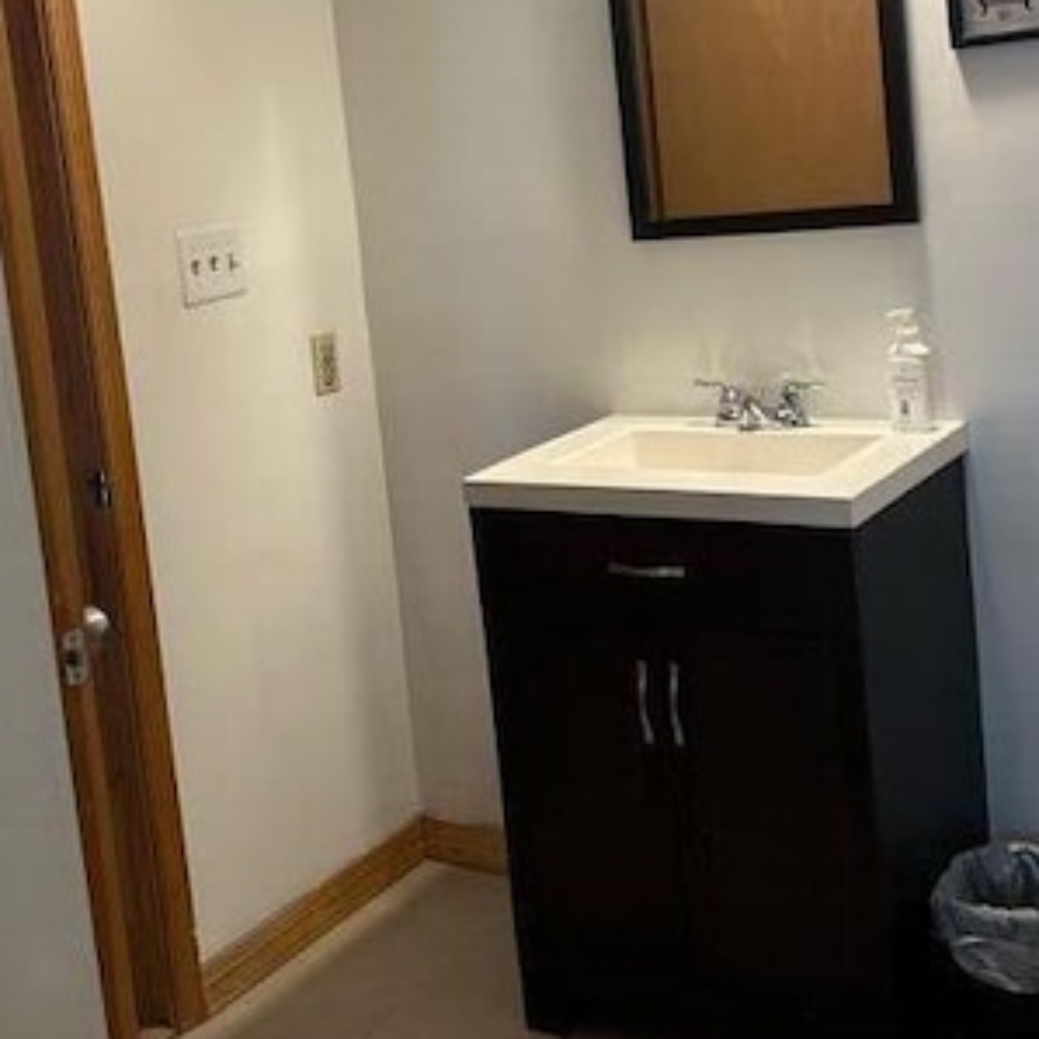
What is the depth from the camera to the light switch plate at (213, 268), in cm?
272.1
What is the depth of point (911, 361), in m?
2.475
